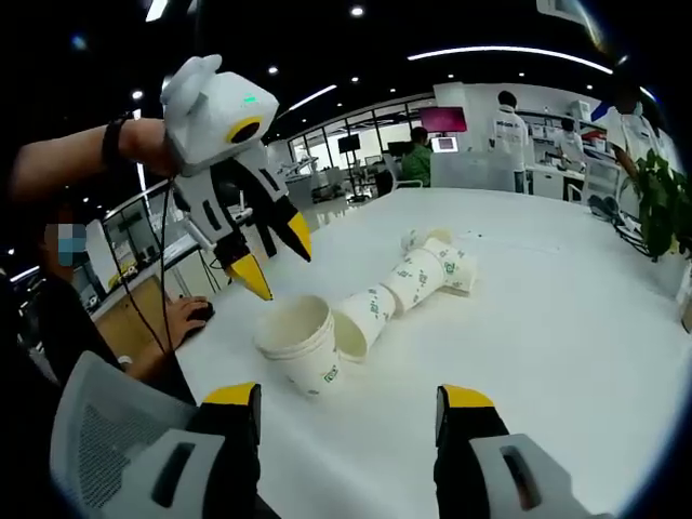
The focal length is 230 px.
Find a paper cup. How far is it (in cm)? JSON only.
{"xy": [361, 316], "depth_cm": 24.1}
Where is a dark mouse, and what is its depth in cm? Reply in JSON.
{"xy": [202, 314], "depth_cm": 40.2}
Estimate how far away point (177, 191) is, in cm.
13.1
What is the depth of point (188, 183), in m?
0.13
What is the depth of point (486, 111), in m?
2.85
